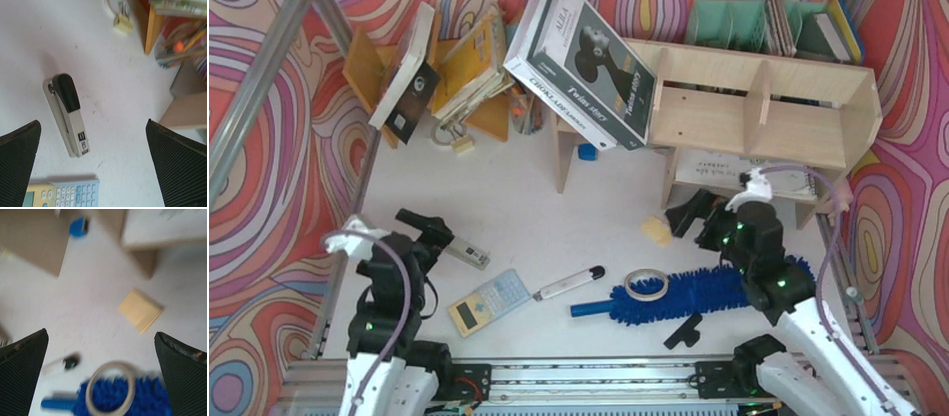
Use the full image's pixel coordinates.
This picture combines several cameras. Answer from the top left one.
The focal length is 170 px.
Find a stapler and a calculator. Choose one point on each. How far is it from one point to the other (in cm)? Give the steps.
Stapler: at (68, 114), depth ≈ 27.5 cm
Calculator: at (62, 194), depth ≈ 27.8 cm
Difference across the image ≈ 13.4 cm
Depth difference = 27.8 − 27.5 = 0.3 cm
Total distance = √(difference across the image² + depth difference²) = √(13.4² + 0.3²) = 13.4 cm
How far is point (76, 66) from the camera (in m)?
0.358
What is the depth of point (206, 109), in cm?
40.6
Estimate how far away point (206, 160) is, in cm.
7.0
